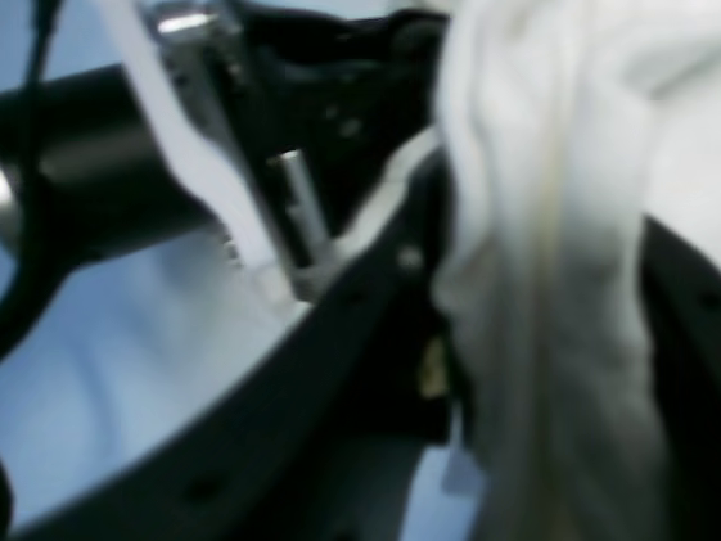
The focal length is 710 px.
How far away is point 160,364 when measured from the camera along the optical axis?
14.52 inches

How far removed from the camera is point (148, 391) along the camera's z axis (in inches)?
14.56

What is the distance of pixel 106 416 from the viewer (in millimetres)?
386

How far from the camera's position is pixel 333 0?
1.154 feet
